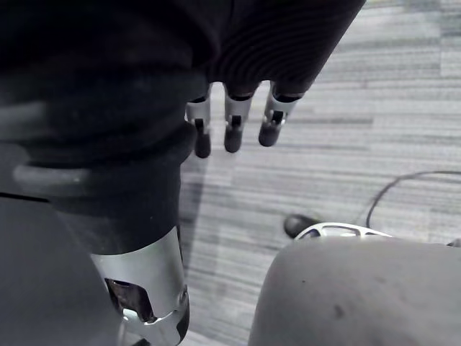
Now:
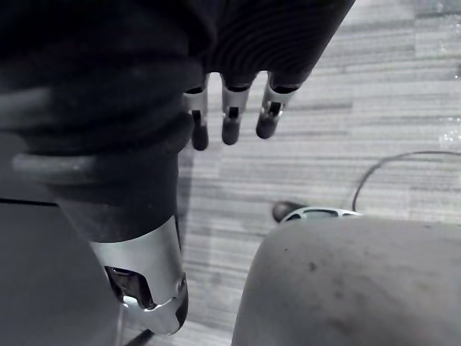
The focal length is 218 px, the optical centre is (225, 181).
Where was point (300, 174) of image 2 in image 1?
[314, 188]
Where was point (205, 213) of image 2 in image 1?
[215, 221]
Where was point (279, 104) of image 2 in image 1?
moved
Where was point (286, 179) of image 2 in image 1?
[299, 192]
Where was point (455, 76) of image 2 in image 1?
out of view
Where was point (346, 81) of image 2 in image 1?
[367, 96]
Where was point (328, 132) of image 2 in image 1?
[346, 147]
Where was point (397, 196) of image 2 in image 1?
[416, 217]
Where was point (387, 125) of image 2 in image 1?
[408, 143]
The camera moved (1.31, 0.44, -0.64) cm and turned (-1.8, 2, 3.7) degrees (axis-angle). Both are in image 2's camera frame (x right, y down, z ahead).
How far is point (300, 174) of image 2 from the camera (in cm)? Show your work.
Same point in image 1: (314, 188)
Lens distortion: small
Corrected for the turn = (314, 188) rotated by (1.8, -2, -3.7) degrees = (305, 176)
Parallax in x = 305 - 300 = 5 px, too small to triangulate
Depth ≈ 59.1 cm
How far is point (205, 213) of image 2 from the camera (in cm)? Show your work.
Same point in image 1: (215, 221)
Lens distortion: small
Corrected for the turn = (215, 221) rotated by (1.8, -2, -3.7) degrees = (210, 215)
Parallax in x = 210 - 205 = 5 px, too small to triangulate
Depth ≈ 66.4 cm
